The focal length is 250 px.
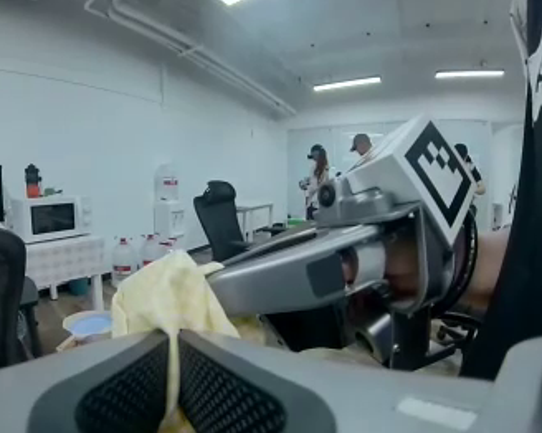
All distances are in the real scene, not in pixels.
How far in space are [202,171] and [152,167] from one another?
967 mm

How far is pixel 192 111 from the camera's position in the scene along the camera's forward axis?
11.120 feet

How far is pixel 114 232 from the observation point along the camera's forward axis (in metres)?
2.358

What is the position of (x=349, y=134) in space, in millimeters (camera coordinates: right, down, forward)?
(1812, -1776, 5755)

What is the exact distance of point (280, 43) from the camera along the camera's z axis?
13.917 feet

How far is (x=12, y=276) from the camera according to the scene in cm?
29.5

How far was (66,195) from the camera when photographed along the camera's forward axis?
43.02 inches

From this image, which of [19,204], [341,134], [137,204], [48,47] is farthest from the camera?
[341,134]

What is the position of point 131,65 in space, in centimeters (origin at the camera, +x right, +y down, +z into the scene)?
(-151.7, -184.4, 235.5)

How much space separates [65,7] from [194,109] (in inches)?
86.55

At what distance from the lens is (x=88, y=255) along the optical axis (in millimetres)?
1135

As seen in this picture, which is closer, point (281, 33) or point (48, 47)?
point (48, 47)

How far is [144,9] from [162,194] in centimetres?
222.5

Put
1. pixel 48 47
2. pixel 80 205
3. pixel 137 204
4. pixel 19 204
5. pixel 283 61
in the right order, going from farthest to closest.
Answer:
pixel 283 61, pixel 137 204, pixel 48 47, pixel 80 205, pixel 19 204

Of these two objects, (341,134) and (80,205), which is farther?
(341,134)

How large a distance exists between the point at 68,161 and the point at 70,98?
65.2 centimetres

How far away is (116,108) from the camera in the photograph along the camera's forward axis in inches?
87.95

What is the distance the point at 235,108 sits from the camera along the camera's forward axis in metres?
4.472

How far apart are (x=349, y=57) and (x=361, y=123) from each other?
141.8 centimetres

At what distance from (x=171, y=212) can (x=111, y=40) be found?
217.8cm

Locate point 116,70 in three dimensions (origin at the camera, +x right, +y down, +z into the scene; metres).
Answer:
(-1.602, -1.692, 2.173)

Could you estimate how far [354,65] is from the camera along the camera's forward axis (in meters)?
5.135

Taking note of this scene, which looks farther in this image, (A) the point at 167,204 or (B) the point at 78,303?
(A) the point at 167,204
